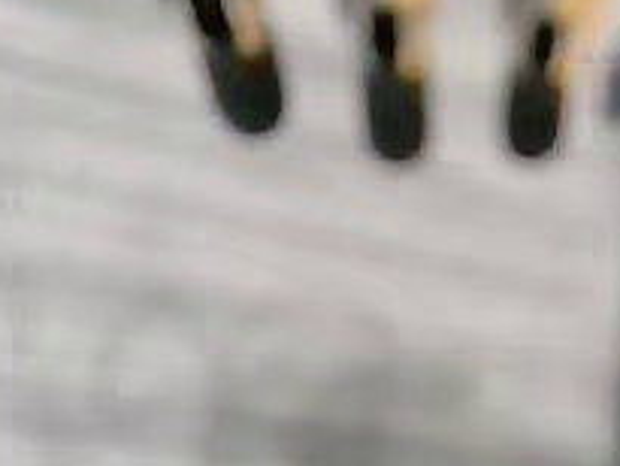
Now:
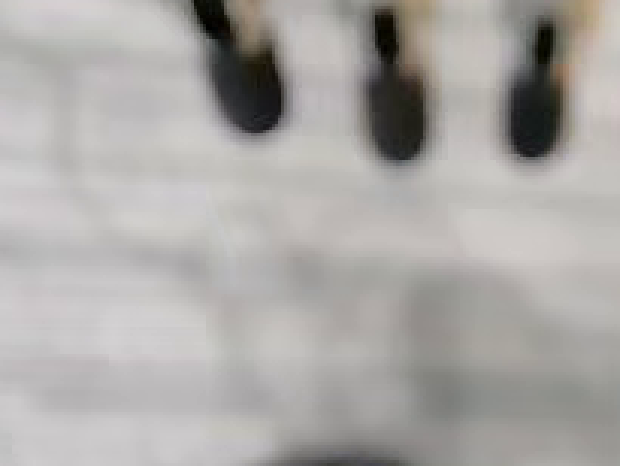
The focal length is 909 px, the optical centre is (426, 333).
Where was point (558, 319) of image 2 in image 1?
[442, 383]
